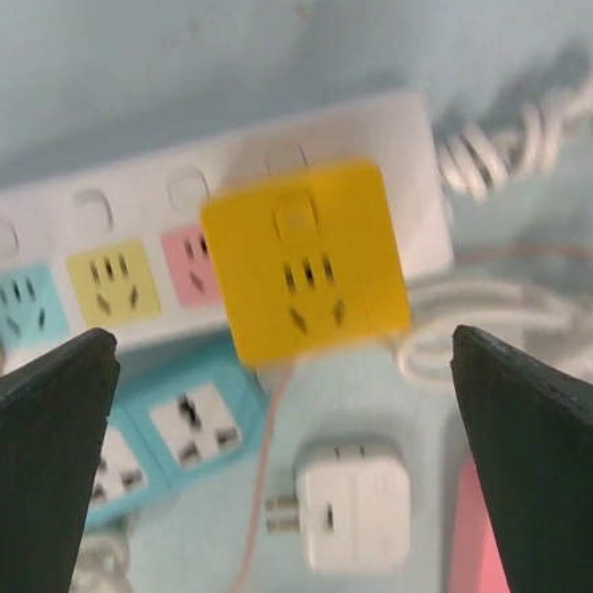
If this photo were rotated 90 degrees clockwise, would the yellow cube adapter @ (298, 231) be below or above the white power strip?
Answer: Below
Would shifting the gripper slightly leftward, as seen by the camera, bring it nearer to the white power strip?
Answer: Yes
